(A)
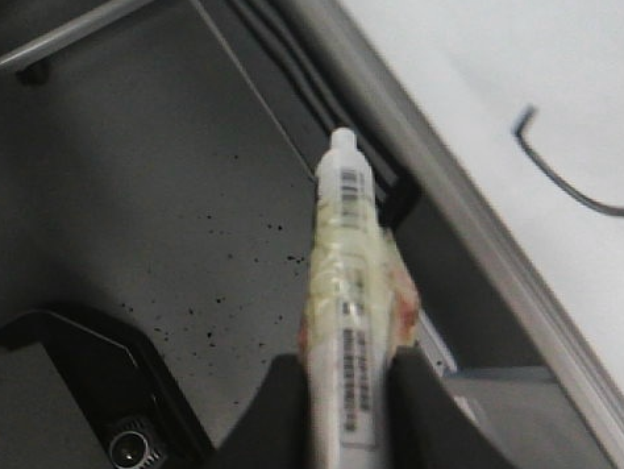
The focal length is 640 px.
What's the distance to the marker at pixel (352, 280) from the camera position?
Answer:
From the look of it, the marker at pixel (352, 280) is 4.8 inches from the camera.
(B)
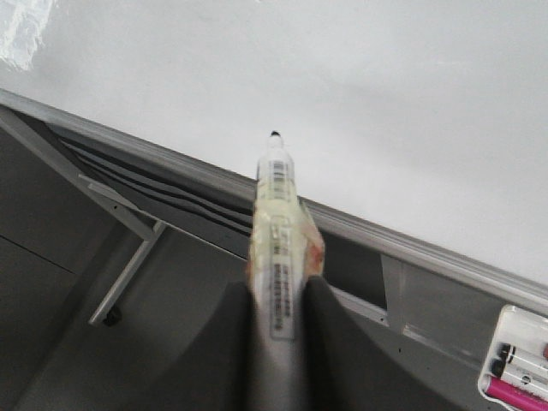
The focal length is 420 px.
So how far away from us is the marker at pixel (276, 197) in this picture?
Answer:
Looking through the camera, the marker at pixel (276, 197) is about 5.3 inches away.
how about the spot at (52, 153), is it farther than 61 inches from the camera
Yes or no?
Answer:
No.
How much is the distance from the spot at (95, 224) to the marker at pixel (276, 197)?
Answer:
The distance separating the spot at (95, 224) and the marker at pixel (276, 197) is roughly 47.5 inches.
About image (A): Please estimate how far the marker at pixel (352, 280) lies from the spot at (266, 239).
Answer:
From the marker at pixel (352, 280) to the spot at (266, 239) it is 39.0 inches.
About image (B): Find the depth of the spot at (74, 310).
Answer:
Along the camera's viewing axis, the spot at (74, 310) is 50.0 inches out.
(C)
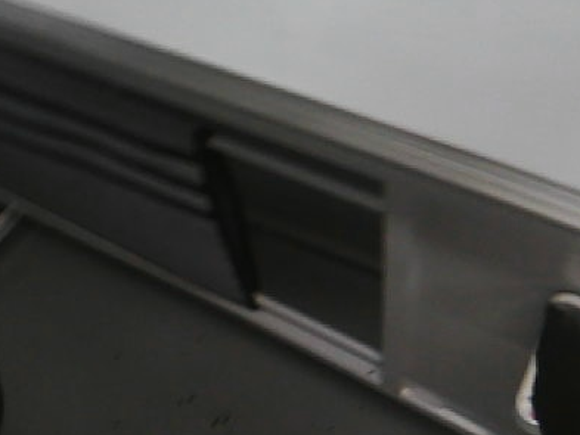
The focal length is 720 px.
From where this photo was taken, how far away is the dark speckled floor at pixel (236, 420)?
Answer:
The dark speckled floor at pixel (236, 420) is at a depth of 45.6 inches.
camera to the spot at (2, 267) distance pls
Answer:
The distance between the camera and the spot at (2, 267) comes out to 53.1 inches.
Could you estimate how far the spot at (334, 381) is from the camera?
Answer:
Looking through the camera, the spot at (334, 381) is about 46.4 inches away.
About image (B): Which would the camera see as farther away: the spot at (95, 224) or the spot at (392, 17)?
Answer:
Checking the spot at (95, 224) against the spot at (392, 17), the farther from the camera turns out to be the spot at (95, 224).
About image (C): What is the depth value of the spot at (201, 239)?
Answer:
Relative to the camera, the spot at (201, 239) sits at a depth of 25.8 inches.
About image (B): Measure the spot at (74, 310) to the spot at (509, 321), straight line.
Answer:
Between the spot at (74, 310) and the spot at (509, 321), the distance is 48.6 inches.
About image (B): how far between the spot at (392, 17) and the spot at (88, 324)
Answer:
Straight-line distance, the spot at (392, 17) to the spot at (88, 324): 52.1 inches.
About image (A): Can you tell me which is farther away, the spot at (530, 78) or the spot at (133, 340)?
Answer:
Between the spot at (133, 340) and the spot at (530, 78), the one that lies farther from the camera is the spot at (133, 340).
